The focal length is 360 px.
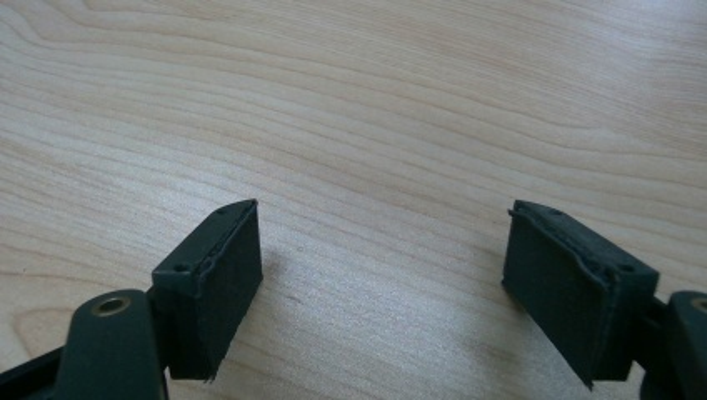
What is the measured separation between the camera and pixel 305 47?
15.3 centimetres

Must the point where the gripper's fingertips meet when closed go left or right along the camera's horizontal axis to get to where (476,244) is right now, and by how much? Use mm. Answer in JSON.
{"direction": "right", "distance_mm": 28}

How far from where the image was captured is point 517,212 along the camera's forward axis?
8.1 cm

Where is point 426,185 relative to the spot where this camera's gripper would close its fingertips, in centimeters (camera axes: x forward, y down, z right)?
(0.6, -1.1, 1.5)

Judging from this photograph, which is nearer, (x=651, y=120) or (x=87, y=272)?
(x=87, y=272)

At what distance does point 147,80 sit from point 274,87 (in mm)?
51

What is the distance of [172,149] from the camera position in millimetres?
126

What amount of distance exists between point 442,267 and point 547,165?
0.054 m

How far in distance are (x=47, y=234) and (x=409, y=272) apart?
0.361 ft

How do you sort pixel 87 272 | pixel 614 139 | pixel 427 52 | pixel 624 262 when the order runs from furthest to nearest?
pixel 427 52 > pixel 614 139 > pixel 87 272 > pixel 624 262

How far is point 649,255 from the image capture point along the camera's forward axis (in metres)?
0.107

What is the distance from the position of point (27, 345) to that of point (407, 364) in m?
0.099

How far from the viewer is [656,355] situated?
58 millimetres

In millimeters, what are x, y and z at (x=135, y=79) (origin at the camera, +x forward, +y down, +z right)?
(143, -48, -86)

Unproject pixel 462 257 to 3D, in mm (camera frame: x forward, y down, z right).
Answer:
(107, 17, 32)

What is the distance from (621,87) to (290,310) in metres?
0.149

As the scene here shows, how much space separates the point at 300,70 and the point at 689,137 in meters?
0.145

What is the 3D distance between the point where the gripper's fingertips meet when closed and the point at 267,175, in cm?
4.1

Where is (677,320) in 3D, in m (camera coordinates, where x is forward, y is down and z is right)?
(0.055, 0.018, 0.049)

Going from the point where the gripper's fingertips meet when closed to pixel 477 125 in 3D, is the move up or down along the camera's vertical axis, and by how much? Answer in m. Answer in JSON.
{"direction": "up", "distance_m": 0.033}

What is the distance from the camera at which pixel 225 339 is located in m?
0.072

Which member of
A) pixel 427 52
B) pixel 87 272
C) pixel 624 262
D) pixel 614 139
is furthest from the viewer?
pixel 427 52

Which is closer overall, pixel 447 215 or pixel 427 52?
pixel 447 215

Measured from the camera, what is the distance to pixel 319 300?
101mm

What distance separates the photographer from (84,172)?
4.76 inches

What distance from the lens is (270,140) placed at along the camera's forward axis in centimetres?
12.8

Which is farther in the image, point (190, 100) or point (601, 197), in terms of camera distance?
point (190, 100)
